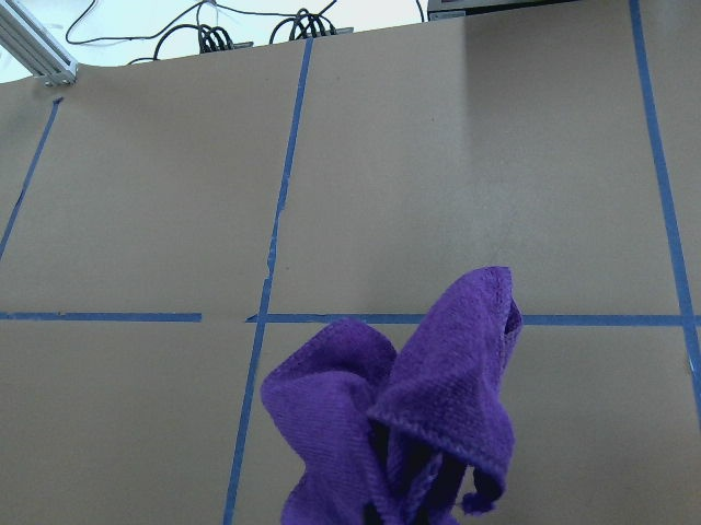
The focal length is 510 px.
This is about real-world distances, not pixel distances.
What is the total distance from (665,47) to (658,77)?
4.2cm

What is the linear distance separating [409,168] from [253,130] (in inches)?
8.59

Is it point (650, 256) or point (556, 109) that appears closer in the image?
point (650, 256)

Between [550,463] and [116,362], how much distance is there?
456 millimetres

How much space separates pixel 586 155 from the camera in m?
0.528

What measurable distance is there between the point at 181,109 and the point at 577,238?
1.764 ft

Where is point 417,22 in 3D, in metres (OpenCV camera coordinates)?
(0.086, -0.312, 0.661)

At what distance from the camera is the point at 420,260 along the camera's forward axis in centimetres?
52.7

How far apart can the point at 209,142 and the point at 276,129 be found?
93 millimetres

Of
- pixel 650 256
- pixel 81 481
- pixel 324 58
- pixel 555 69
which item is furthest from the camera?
pixel 324 58

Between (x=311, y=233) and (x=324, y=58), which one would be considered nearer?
(x=311, y=233)

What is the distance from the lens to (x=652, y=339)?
1.453ft

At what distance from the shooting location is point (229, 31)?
0.832m

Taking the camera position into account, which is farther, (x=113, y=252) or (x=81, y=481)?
(x=113, y=252)

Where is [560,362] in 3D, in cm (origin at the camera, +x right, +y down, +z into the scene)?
(18.7, 9.1, 45.4)

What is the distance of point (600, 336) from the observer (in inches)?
17.89

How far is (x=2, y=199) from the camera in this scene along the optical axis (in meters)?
0.720

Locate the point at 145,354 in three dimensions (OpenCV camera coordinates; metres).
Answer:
(-0.230, 0.105, 0.562)

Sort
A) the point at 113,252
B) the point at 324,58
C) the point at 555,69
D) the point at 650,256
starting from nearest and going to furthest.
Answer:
the point at 650,256 → the point at 555,69 → the point at 113,252 → the point at 324,58

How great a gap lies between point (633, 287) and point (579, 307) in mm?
52

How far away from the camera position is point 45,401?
56.9 centimetres

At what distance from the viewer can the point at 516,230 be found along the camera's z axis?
0.515 metres

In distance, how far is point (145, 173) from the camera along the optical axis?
67.2 centimetres
